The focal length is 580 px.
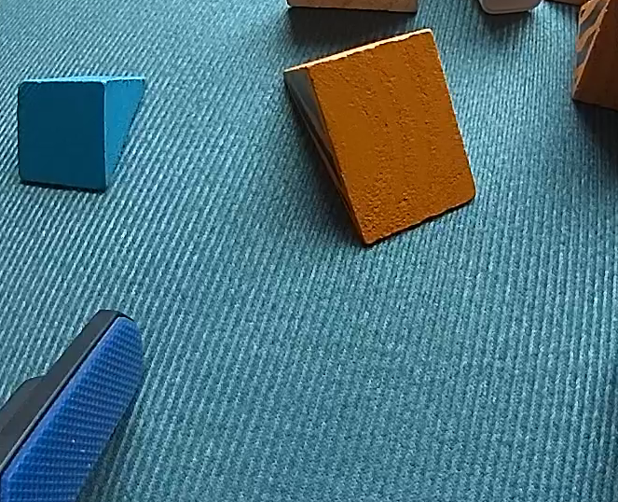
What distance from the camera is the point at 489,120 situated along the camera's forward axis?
0.14m

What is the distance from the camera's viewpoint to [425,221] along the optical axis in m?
0.13

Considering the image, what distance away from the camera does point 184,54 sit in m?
0.16

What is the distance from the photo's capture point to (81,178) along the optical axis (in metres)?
0.14

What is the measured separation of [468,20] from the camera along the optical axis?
0.16 meters

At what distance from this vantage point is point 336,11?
0.16m

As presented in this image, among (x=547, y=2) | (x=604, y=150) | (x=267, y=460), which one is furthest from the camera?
(x=547, y=2)

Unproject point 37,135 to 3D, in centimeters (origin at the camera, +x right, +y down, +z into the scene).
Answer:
(-7.2, -2.7, 13.7)

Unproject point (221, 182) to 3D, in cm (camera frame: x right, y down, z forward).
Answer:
(-2.1, -1.6, 13.7)

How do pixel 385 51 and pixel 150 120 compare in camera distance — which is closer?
pixel 385 51

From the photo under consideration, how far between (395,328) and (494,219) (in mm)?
35

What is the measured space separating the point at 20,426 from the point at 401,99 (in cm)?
9.8

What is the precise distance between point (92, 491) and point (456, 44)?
14.7cm

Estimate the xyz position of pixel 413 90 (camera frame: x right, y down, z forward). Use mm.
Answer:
(22, -34, 118)

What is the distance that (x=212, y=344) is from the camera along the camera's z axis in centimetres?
11.9

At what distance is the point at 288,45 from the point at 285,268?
71 millimetres

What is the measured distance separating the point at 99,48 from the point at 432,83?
0.11 metres

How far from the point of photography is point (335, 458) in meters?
0.11

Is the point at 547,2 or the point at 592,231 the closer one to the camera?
the point at 592,231

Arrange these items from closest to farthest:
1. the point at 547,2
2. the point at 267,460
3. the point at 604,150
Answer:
the point at 267,460 < the point at 604,150 < the point at 547,2

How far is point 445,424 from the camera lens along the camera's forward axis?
0.349 feet

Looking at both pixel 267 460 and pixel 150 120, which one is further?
pixel 150 120

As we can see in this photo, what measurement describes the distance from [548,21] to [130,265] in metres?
0.14
